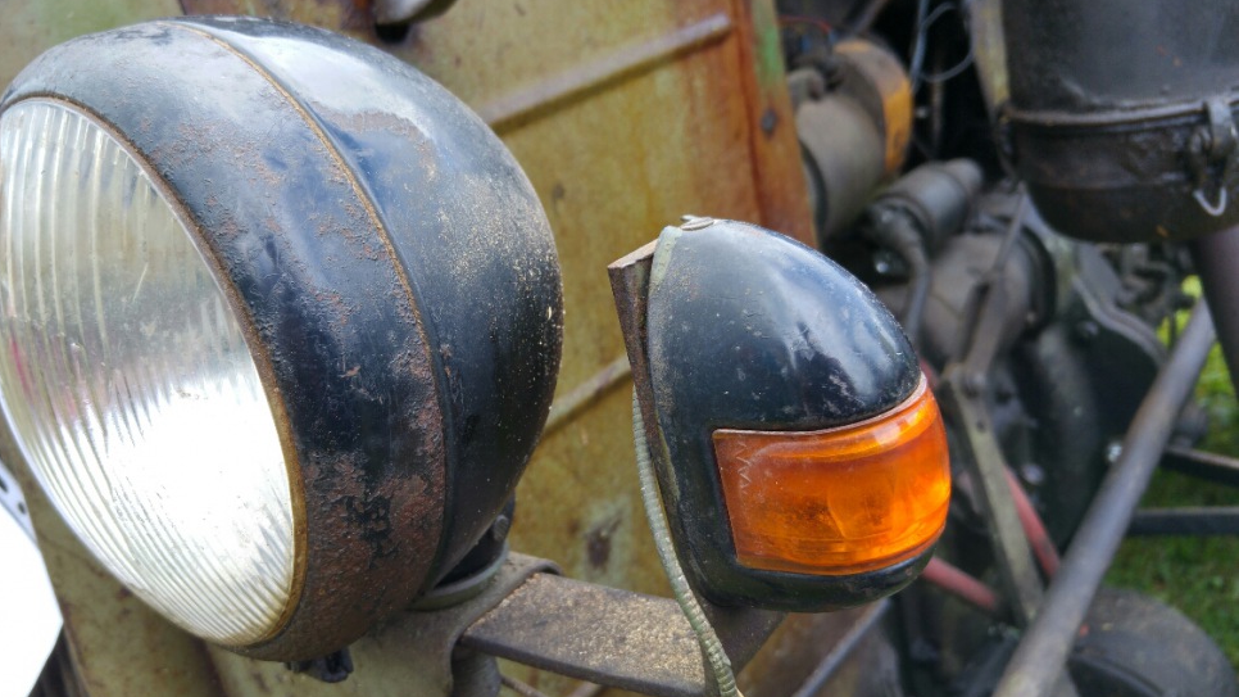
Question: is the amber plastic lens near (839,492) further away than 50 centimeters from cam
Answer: No

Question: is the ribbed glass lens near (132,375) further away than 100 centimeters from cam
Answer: No

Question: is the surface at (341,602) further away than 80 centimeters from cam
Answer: No

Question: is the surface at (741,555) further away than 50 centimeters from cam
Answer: No

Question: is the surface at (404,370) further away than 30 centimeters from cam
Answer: Yes

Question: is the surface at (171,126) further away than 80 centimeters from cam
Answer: No

